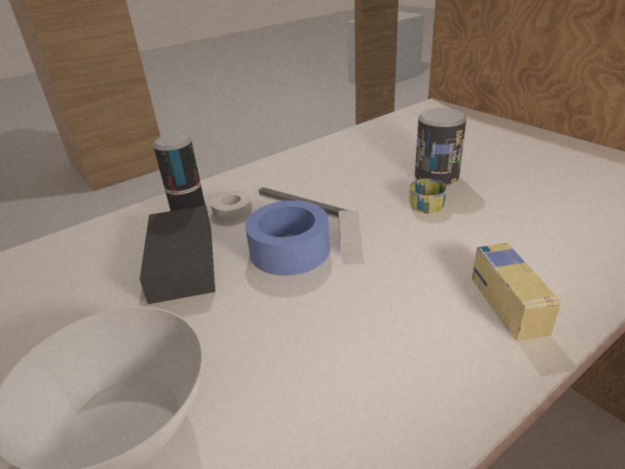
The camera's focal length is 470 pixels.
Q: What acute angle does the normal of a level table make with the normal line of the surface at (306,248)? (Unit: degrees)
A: Around 90°
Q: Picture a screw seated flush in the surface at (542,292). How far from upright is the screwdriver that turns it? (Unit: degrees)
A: Around 0°
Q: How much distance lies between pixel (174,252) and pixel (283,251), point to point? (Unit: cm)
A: Around 13.8 centimetres
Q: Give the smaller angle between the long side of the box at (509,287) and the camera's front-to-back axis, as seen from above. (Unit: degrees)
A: Around 7°
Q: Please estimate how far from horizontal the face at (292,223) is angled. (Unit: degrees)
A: Around 90°
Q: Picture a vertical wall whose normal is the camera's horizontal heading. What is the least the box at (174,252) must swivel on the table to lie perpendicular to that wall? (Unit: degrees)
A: Around 10°
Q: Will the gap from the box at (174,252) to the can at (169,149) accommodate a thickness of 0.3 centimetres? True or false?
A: True
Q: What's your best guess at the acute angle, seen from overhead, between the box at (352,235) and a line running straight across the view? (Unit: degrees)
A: Around 89°
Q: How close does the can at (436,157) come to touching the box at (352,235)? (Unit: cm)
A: Around 16.0 centimetres
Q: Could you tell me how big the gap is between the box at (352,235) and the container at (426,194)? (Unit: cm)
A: Around 9.1 centimetres
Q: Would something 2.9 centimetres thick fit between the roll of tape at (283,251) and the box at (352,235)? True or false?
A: False
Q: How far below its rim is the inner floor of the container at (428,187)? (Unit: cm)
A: Around 2.7 centimetres
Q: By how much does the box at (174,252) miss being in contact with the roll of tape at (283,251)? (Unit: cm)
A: Around 5.0 centimetres
